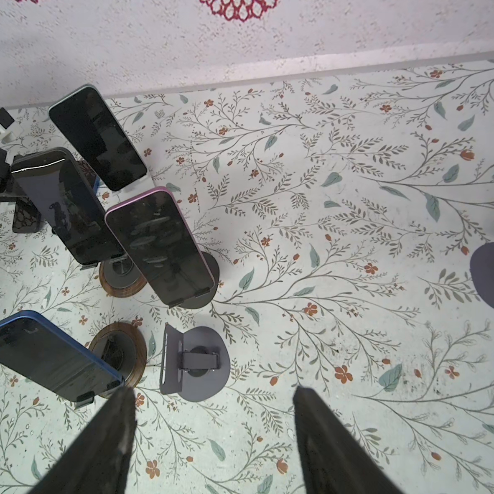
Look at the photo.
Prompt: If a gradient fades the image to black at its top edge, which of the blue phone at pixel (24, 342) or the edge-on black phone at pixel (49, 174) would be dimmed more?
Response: The edge-on black phone

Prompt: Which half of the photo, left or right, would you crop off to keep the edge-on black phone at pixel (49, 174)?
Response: Right

